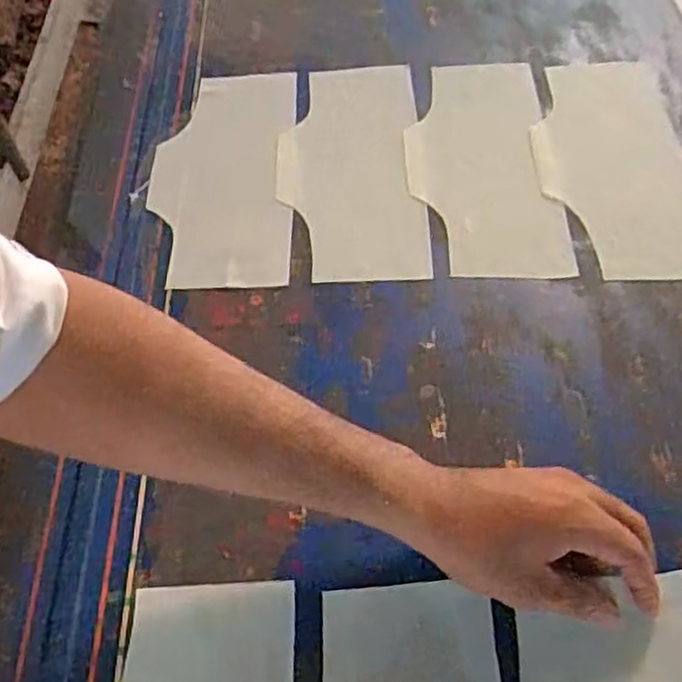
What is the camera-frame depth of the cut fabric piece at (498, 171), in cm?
67.3
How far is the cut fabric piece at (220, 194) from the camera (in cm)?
68.8
